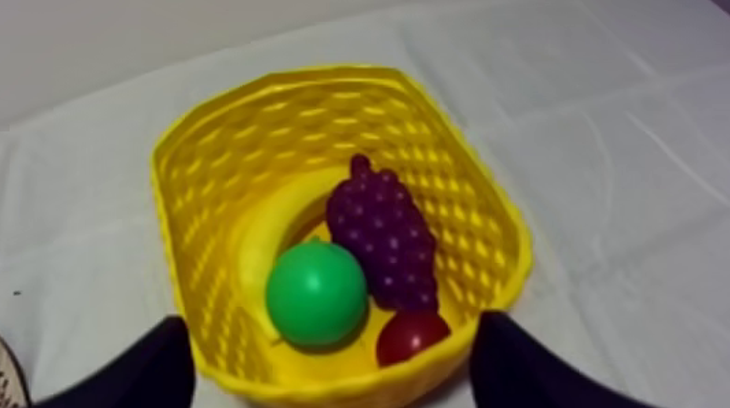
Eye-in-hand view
Please estimate how far the surface at x=578, y=114 lies from the surface at x=697, y=304. Give it in centimeters. Tell me briefly.
Close to 21.3 cm.

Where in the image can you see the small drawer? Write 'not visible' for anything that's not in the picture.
not visible

Point to a yellow basket. Write 'not visible' for anything that's not in the picture.
x=221, y=160

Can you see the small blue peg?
No.

please estimate depth for the surface at x=638, y=247
Give it in centimeters. Tell me briefly.
That's 37.6 cm.

